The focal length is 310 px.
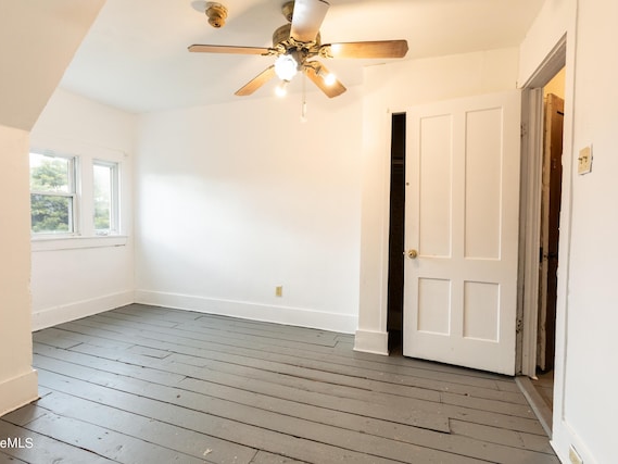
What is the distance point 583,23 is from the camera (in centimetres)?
147

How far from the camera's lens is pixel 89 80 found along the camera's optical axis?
297cm

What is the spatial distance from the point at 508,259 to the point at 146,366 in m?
2.81

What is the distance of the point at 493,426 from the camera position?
5.83ft

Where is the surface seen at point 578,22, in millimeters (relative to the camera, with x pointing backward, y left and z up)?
(-1518, -1263, 985)

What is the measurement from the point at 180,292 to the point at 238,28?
300cm

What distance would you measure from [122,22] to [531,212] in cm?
311

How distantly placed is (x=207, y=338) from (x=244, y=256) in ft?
3.25

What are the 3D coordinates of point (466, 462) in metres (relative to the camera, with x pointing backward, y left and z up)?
(-1.50, -0.74, -1.09)

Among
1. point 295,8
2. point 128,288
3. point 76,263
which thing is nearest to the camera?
point 295,8

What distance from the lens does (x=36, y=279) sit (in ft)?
9.94

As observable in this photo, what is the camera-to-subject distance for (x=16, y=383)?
1791 mm

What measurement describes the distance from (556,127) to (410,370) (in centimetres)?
217

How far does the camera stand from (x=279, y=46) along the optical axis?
6.17 ft

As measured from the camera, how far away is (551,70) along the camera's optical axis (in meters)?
2.01

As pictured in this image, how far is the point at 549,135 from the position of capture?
2.34 metres

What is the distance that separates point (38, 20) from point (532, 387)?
3.58 meters

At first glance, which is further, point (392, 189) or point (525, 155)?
point (392, 189)

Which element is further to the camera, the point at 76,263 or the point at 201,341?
the point at 76,263

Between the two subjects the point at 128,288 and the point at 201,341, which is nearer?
the point at 201,341

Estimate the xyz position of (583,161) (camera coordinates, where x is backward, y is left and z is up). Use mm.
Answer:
(-1431, -1214, 312)

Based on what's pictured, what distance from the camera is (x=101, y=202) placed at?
3824mm

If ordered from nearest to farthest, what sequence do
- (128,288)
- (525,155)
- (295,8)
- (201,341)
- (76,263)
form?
(295,8), (525,155), (201,341), (76,263), (128,288)
